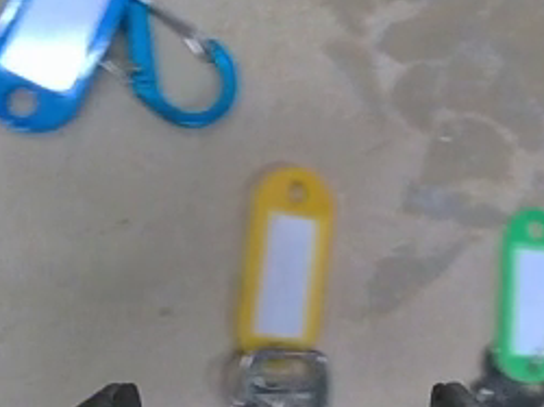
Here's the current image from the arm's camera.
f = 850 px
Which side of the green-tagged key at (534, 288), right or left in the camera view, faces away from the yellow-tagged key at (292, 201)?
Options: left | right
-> right
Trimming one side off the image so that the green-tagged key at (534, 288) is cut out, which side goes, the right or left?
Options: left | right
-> right
